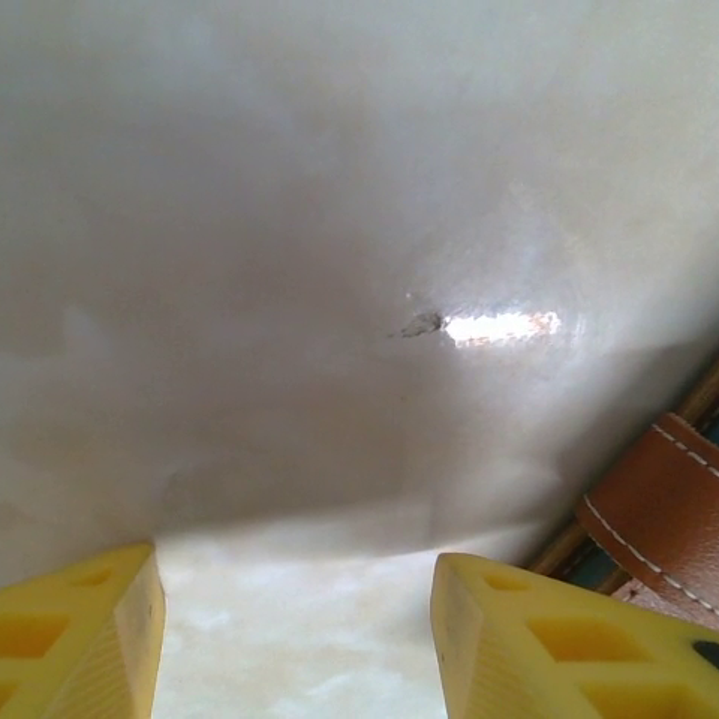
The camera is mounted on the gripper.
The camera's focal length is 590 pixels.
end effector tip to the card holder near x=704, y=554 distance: 0.058 m
